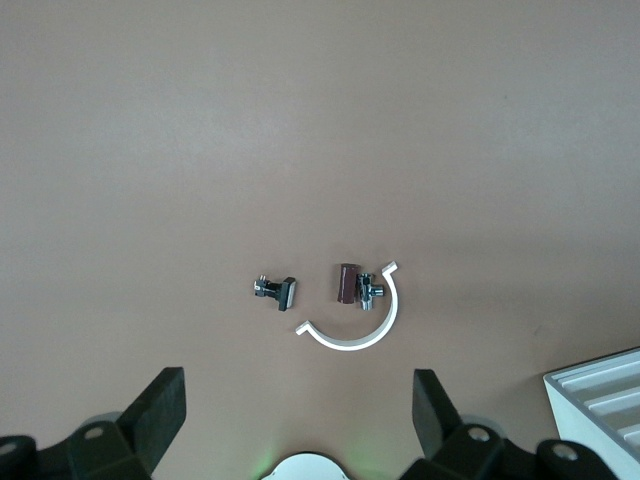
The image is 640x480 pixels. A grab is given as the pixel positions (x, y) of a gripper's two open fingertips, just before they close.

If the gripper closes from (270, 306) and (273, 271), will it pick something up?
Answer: Yes

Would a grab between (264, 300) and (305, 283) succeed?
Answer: No

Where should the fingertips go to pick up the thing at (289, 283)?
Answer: [[253, 275], [298, 300]]

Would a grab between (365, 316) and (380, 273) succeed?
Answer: No

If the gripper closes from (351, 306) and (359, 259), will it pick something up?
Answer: Yes

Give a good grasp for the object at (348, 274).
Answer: [[355, 306], [366, 269]]

